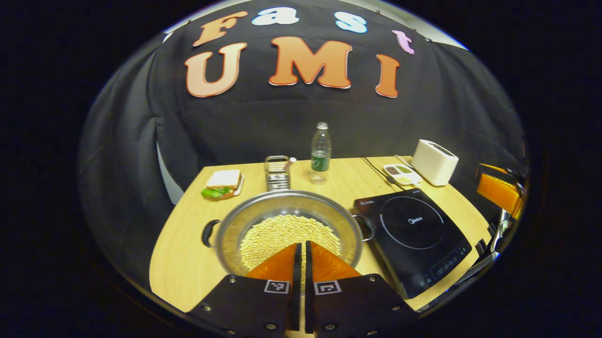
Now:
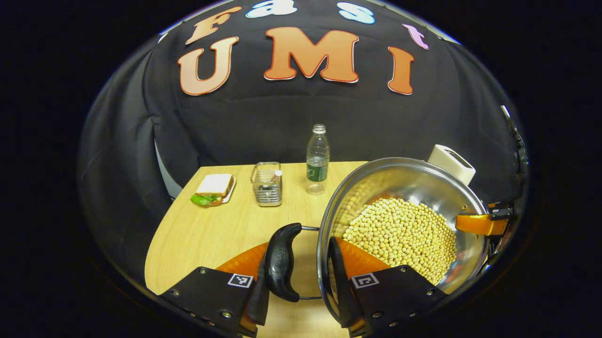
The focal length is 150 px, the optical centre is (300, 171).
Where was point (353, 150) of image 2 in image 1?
[347, 149]
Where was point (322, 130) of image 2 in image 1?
[325, 127]
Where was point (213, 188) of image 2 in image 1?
[224, 182]
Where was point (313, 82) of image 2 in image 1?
[312, 88]
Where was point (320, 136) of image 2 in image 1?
[323, 132]
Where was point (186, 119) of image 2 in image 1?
[189, 120]
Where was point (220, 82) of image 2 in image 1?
[227, 85]
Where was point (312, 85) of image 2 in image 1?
[311, 90]
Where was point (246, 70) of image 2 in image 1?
[252, 74]
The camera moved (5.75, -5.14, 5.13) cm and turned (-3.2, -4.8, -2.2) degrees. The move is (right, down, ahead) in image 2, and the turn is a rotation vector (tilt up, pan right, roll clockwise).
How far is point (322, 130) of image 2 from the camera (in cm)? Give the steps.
Match in image 1: (325, 127)
Lens distortion: too large to triangulate
Estimated depth ≈ 33.6 cm
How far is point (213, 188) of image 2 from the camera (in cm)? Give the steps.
Match in image 1: (224, 182)
Lens distortion: too large to triangulate
Estimated depth ≈ 37.6 cm
